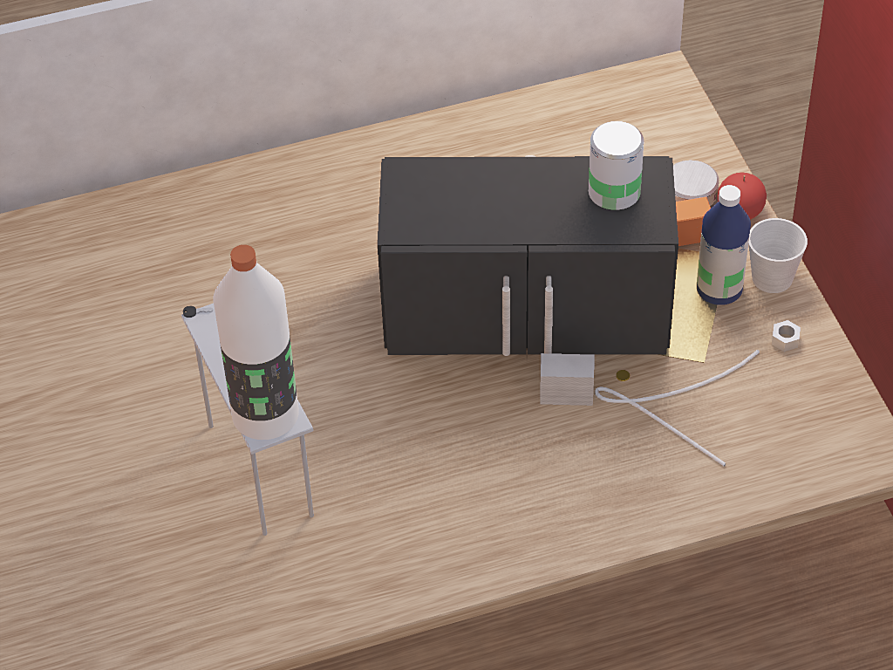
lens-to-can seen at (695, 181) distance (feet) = 11
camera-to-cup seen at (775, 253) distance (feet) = 11
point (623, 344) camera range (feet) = 10
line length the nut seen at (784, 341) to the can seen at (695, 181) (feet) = 1
